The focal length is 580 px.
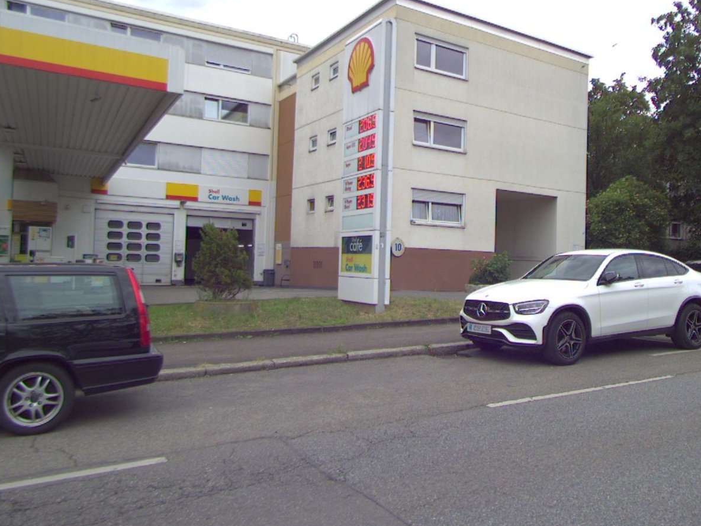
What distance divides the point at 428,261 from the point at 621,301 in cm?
1258

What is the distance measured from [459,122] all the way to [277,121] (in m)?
13.0

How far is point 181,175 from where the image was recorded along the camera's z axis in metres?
29.8

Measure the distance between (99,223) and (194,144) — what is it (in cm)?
589

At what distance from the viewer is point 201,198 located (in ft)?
99.1

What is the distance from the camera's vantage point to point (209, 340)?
928cm

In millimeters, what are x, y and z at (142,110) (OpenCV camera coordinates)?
(-5132, -3636, 14663)

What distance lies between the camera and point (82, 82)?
12.6 metres

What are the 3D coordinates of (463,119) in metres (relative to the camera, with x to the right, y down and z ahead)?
(4.29, -5.24, 21.76)

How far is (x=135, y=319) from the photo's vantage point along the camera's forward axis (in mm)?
5565

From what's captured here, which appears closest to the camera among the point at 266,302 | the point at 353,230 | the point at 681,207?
the point at 266,302

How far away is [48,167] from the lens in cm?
2683

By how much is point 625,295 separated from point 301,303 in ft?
19.8

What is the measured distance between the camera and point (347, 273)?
509 inches

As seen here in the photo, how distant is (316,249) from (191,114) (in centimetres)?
1059

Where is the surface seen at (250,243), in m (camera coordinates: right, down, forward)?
(-5.29, -1.04, 31.48)

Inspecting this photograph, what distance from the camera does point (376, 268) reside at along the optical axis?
12074mm

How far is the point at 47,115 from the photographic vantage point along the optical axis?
15699 millimetres

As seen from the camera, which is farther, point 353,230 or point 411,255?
point 411,255

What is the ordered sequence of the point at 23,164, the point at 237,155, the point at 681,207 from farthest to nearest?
1. the point at 681,207
2. the point at 237,155
3. the point at 23,164

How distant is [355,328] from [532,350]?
3295 mm

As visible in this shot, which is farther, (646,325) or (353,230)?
(353,230)

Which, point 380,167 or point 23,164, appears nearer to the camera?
point 380,167
